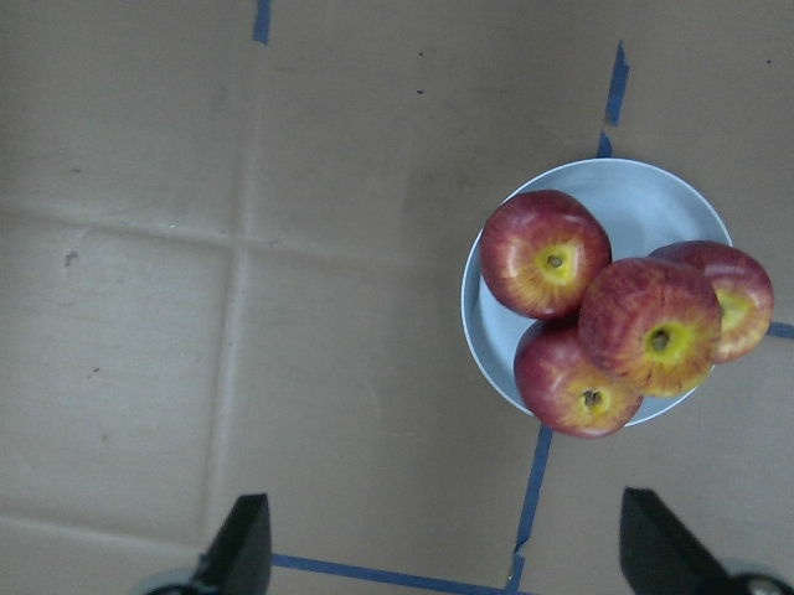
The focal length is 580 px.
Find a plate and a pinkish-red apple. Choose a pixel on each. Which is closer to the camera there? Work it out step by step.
Plate: at (646, 207), depth ≈ 38.7 cm
Pinkish-red apple: at (649, 315), depth ≈ 27.8 cm
Compare the depths: 27.8 < 38.7
Closer to the camera: pinkish-red apple
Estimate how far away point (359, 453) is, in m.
0.423
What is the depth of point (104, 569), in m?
0.442
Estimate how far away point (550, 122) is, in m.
0.384
